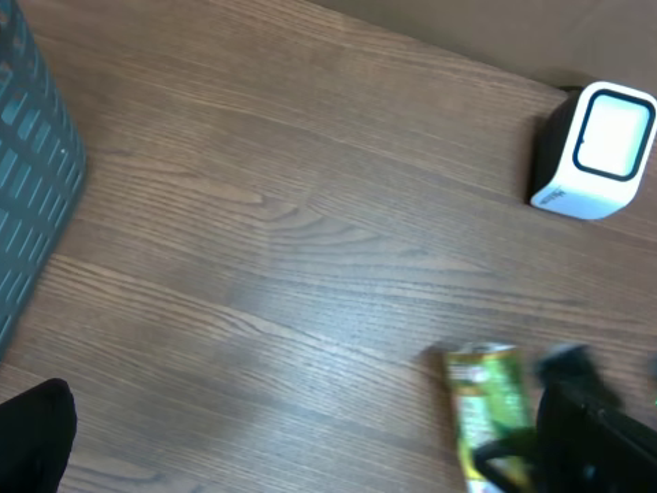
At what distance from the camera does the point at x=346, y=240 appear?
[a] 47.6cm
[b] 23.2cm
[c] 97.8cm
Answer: a
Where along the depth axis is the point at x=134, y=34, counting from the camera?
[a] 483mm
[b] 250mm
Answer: a
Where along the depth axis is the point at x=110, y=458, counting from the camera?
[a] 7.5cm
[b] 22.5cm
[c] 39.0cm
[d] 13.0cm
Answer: c
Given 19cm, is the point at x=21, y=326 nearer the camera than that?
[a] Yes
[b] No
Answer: b
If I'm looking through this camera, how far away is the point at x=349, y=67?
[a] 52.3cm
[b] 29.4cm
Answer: a
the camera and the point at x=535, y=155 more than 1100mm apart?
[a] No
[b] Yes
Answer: a
